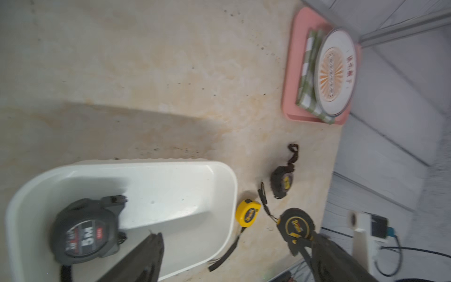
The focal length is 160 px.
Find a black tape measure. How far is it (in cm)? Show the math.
Pixel: (85, 232)
Edges: (82, 199), (96, 257)
Apparent size = √((96 − 82)² + (257 − 199)²) = 60 px
Actual size ≈ 7.1 cm
Depth = focal length × actual size / apparent size = 160 × 7.1 / 60 = 18.9 cm
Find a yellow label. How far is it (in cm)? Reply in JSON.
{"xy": [287, 182], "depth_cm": 39.0}
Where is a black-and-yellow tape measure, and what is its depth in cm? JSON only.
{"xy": [296, 226], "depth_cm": 29.3}
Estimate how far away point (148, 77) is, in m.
0.224
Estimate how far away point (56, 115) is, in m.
0.184
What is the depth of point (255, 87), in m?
0.324
